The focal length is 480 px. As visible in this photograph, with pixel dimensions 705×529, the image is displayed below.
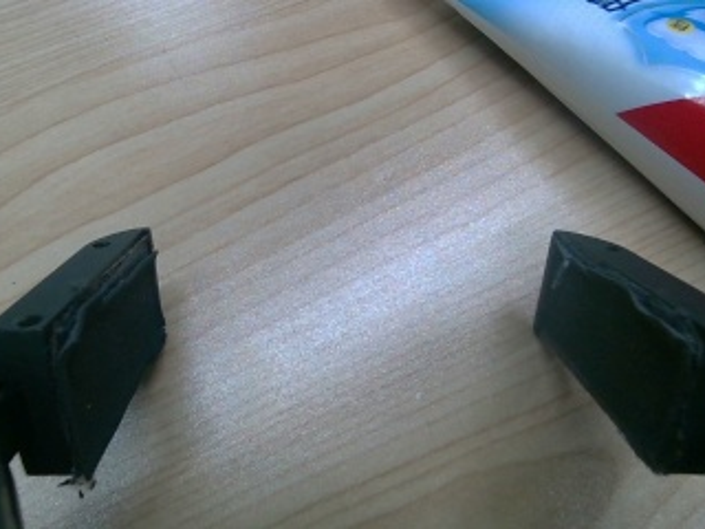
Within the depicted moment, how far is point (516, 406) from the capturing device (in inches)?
3.96

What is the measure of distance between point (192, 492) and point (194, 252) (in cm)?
5.1

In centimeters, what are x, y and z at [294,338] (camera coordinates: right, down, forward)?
(-1.3, 1.6, 10.3)

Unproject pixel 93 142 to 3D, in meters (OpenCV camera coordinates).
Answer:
(-0.067, -0.032, 0.119)

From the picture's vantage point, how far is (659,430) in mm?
70

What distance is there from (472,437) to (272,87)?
10.1 centimetres

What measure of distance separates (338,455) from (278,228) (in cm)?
5.2

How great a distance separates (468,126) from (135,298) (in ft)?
0.311

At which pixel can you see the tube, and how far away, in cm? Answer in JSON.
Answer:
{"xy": [668, 76], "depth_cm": 10.8}

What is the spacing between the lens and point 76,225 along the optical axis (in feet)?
0.357

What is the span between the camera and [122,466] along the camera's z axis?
89mm

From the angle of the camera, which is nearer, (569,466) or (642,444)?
(642,444)

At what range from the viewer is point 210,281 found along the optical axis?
0.106 meters

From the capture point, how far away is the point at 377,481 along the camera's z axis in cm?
9.3

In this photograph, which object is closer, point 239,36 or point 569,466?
point 569,466

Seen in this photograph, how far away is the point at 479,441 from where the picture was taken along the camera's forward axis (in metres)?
0.097

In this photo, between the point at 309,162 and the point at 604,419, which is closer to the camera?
the point at 604,419

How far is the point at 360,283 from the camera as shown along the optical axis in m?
0.109
